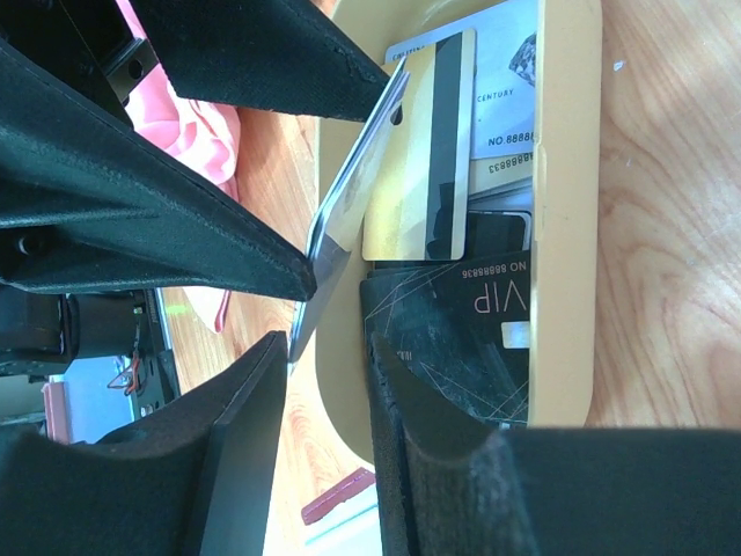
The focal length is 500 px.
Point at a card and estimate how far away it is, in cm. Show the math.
Position in the image: (418, 205)
Edge pixels: (412, 260), (425, 48)
Span in the image = sqrt((425 - 412)^2 + (260 - 48)^2) = 212 px
True span ≈ 8.4 cm
Depth = focal length * true span / span in the image = 500 * 8.4 / 212 = 19.8 cm
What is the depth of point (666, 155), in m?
0.145
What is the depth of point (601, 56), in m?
0.151
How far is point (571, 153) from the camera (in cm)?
13.9
